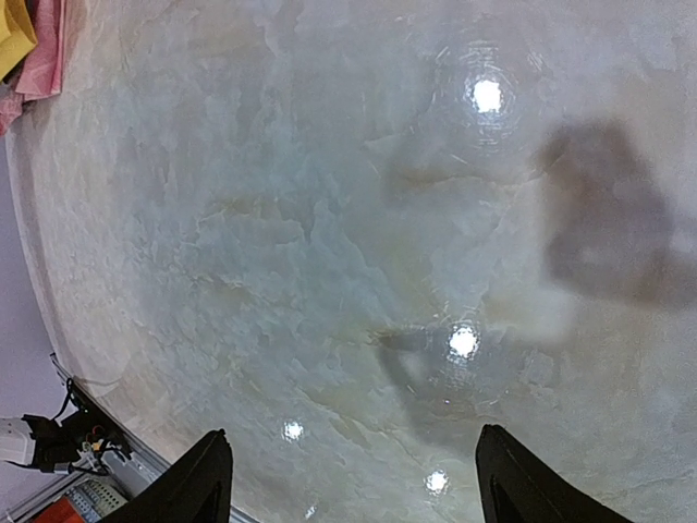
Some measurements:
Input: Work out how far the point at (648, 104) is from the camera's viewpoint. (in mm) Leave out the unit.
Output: 88
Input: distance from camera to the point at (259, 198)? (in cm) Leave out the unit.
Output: 17.7
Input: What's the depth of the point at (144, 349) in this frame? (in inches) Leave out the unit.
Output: 11.8
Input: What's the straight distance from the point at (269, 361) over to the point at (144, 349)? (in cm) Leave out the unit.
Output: 16.7
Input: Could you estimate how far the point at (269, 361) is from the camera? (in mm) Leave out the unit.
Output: 212
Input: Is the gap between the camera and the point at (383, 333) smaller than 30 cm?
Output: Yes
